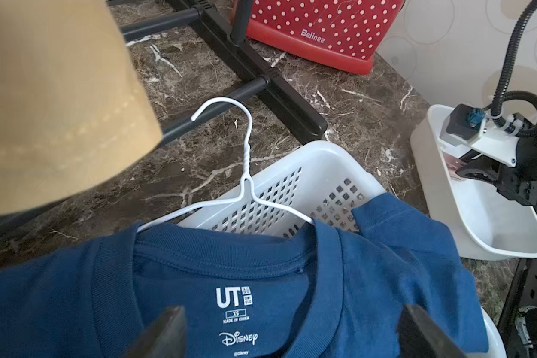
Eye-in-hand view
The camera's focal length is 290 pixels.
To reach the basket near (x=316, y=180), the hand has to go right.
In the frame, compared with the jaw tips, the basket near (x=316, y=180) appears higher.
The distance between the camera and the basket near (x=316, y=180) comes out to 330 millimetres.
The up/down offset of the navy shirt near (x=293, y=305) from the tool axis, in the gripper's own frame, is 84 millimetres down.
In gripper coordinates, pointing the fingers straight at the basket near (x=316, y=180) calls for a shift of 28 millimetres right and 81 millimetres down.
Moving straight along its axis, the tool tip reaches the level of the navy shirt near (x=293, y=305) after 71 millimetres.
